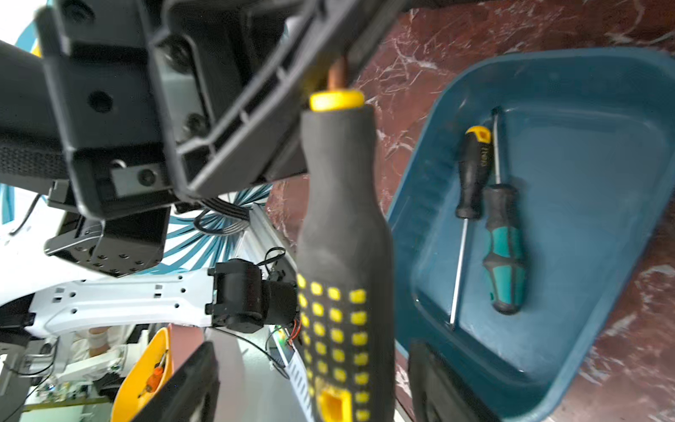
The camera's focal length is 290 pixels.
<question>Depth to the spot at pixel (578, 158), please. Use a full sentence.</question>
<answer>The distance between the lens and the spot at pixel (578, 158) is 24.6 centimetres.</answer>
<question>Estimate, in the real 3D scene, the distance from the spot at pixel (351, 344) to the spot at pixel (579, 161). Use a full sentence.</question>
<answer>Measured point to point, the spot at pixel (351, 344) and the spot at pixel (579, 161) are 26.4 centimetres apart.</answer>
<question>What's the distance from my viewpoint to the spot at pixel (98, 188)? Use a full sentence.</question>
<answer>The z-distance from the camera to the spot at pixel (98, 188) is 8.3 centimetres.</answer>
<question>The spot at pixel (351, 344) is less than 3.4 centimetres from camera, true? (Y/N)</question>
<answer>N</answer>
<question>What is the Euclidean distance between the spot at pixel (232, 242) and the spot at pixel (196, 39)? Reply in plain English.</question>
<answer>Straight-line distance, the spot at pixel (232, 242) to the spot at pixel (196, 39): 70.3 centimetres.</answer>
